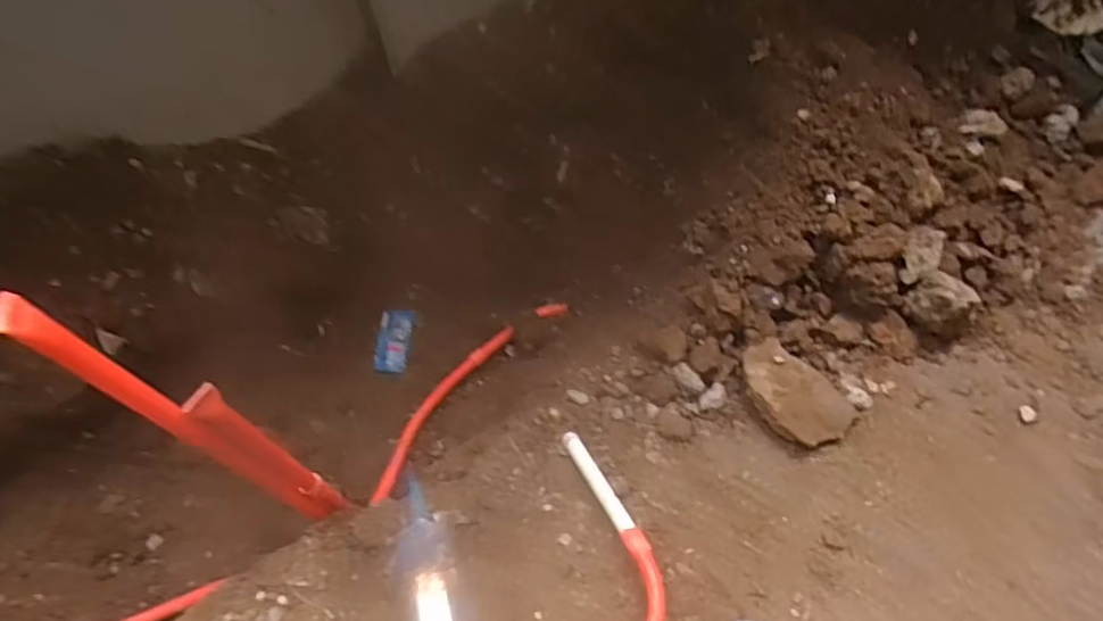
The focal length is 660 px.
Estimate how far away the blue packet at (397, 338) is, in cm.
113.7
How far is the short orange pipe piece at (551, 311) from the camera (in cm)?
111.2
